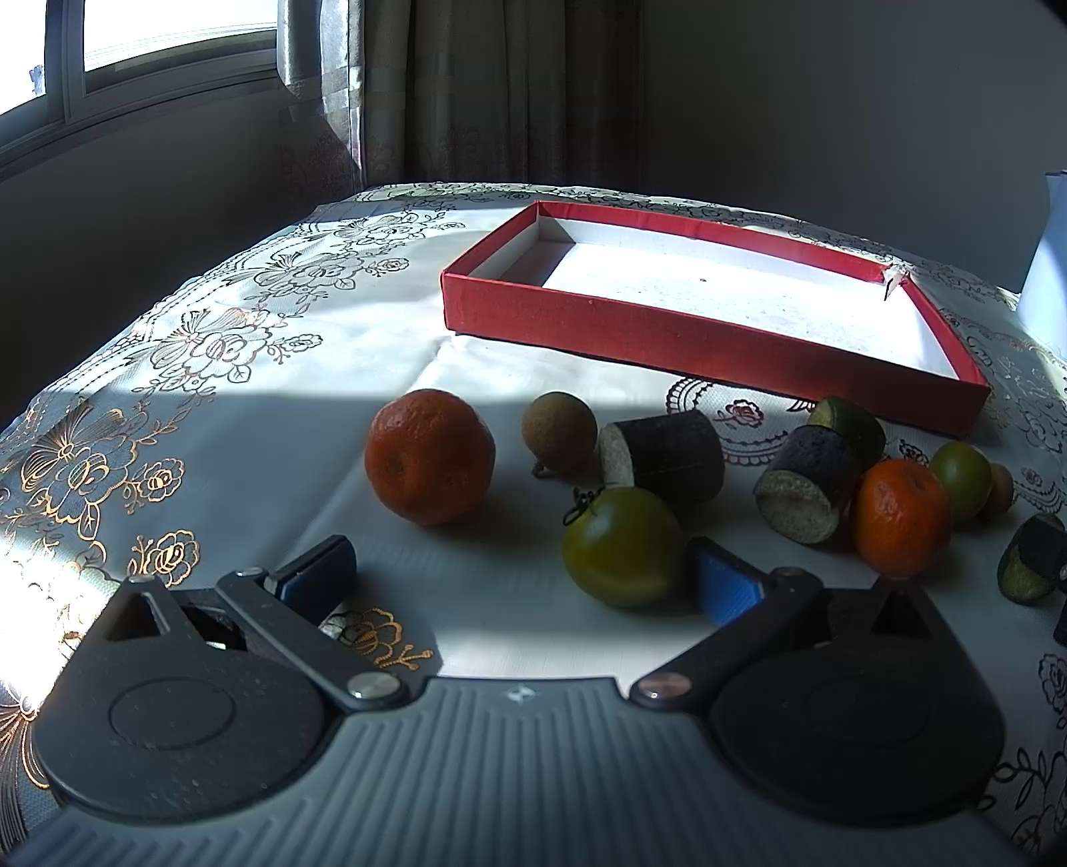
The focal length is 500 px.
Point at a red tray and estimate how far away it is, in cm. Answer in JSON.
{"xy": [666, 333], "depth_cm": 22.7}
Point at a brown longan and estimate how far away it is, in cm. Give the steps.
Pixel: (558, 433)
Endpoints: (559, 391), (559, 479)
Size in the image = 479 - 391 = 88 px
True size ≈ 3.2 cm
Depth = focal length · true size / size in the image = 500 · 3.2 / 88 = 18.2 cm
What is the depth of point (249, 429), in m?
0.21
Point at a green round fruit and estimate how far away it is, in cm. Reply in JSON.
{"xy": [624, 545], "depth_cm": 12.7}
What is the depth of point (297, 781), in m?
0.04
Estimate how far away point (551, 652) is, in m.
0.13
